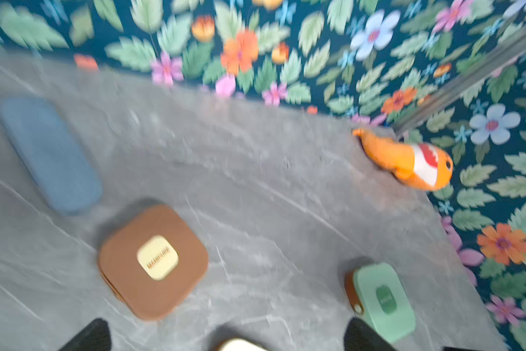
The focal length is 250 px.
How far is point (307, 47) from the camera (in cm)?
48.1
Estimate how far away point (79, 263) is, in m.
0.28
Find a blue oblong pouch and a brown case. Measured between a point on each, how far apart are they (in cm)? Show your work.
Blue oblong pouch: pixel (49, 155), depth ~ 28.8 cm
Brown case: pixel (154, 261), depth ~ 28.9 cm
Difference in the image plane ~ 16.9 cm
Depth difference = 28.9 - 28.8 = 0.1 cm
Straight-line distance = sqrt(difference in the image plane**2 + depth difference**2) = sqrt(16.9**2 + 0.1**2) = 16.9 cm
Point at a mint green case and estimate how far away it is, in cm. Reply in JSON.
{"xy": [384, 301], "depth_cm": 41.0}
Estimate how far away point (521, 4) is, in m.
0.50
